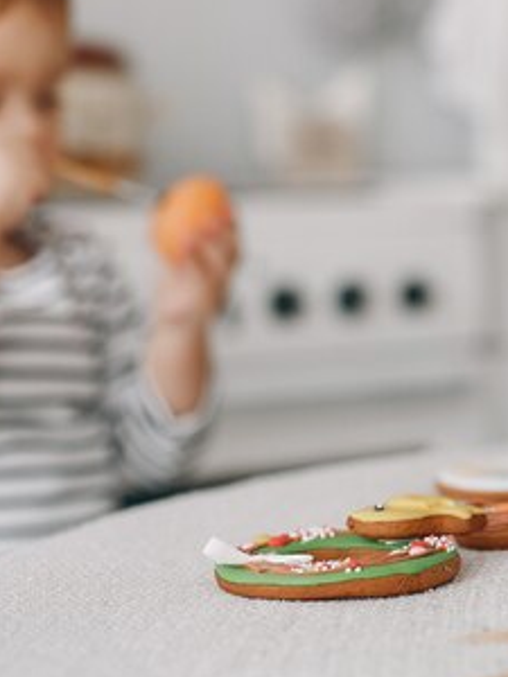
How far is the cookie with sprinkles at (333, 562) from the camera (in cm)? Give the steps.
Edges: (212, 565), (462, 565)
Actual size ≈ 9.7 cm
Size in the image = 462 − 212 = 250 px
Focal length ≈ 1710 px
Distance = focal length × actual size / size in the image = 1710 × 9.7 / 250 = 66.3 cm
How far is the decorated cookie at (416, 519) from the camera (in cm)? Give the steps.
Edges: (345, 520), (484, 514)
Actual size ≈ 5.9 cm
Size in the image = √((484 − 345)² + (520 − 514)²) = 139 px
Distance = focal length × actual size / size in the image = 1710 × 5.9 / 139 = 72.6 cm
